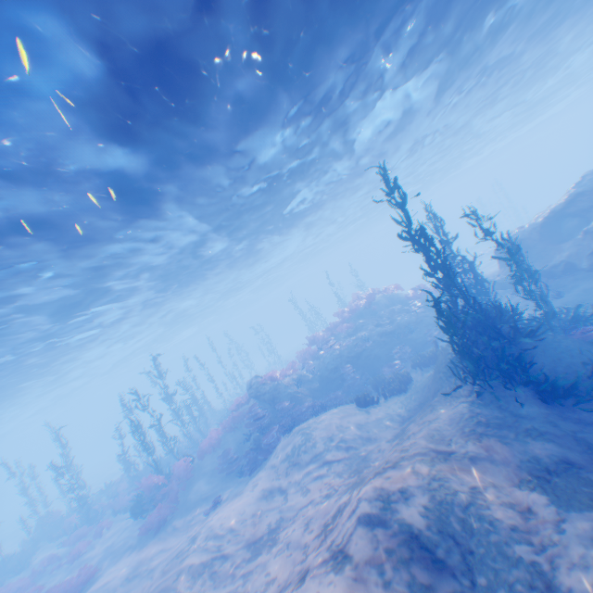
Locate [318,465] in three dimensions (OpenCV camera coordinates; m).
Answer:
(0.77, 5.96, 10.45)

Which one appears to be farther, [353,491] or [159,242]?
[159,242]

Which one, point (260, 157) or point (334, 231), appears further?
point (334, 231)

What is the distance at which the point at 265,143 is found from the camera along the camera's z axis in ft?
40.3

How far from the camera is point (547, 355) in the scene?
8477mm

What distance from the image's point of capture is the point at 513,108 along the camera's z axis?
30.0 m

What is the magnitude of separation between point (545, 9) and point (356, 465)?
73.3 ft

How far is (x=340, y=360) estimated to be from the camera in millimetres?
18625

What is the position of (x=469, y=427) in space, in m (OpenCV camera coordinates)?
(3.87, 2.94, 6.65)

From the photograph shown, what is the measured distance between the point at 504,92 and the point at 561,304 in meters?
19.3

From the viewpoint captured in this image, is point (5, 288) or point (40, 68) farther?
point (5, 288)

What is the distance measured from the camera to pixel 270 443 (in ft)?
46.1

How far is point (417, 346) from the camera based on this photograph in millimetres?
18641

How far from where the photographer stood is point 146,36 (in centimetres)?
628

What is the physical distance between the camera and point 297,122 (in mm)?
12164

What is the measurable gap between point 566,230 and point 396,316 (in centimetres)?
1018

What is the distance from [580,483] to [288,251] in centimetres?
3363

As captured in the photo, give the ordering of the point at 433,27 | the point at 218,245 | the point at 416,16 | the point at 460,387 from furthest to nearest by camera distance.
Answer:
the point at 218,245
the point at 433,27
the point at 416,16
the point at 460,387

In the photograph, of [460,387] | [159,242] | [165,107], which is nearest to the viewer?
[165,107]

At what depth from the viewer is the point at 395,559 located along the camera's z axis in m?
4.16

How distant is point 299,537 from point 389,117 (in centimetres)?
1886

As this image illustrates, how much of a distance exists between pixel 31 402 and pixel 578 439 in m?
54.3

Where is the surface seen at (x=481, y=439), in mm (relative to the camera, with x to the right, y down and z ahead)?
(3858, 2987, 6188)
